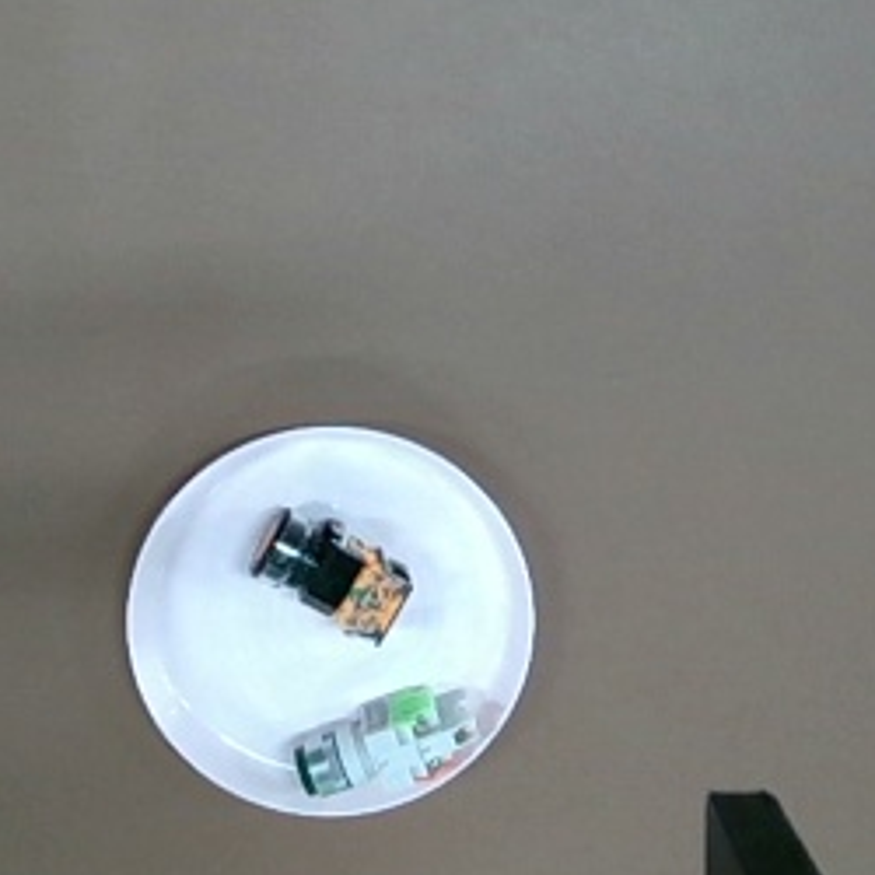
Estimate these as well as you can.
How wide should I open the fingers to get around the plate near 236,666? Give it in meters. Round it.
That'd be about 0.19 m.
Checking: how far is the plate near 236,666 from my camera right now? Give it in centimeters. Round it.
63 cm from the camera.
